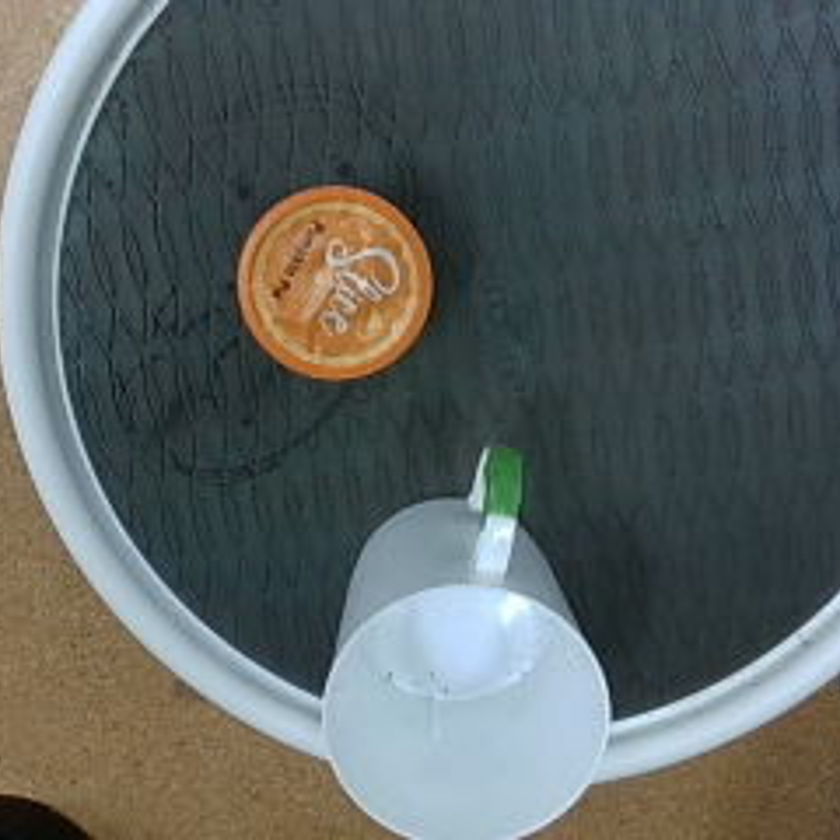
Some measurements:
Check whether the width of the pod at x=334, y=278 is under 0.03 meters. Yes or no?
No
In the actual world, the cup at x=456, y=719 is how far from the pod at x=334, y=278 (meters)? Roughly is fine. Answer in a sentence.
distance from the cup at x=456, y=719 to the pod at x=334, y=278 is roughly 0.15 meters
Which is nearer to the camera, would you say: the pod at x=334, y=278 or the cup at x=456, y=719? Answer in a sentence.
For the pod at x=334, y=278 versus the cup at x=456, y=719, closer to the camera is the pod.
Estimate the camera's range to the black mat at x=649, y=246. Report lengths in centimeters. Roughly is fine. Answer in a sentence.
From where the picture was taken, the black mat at x=649, y=246 is about 32 centimeters away.
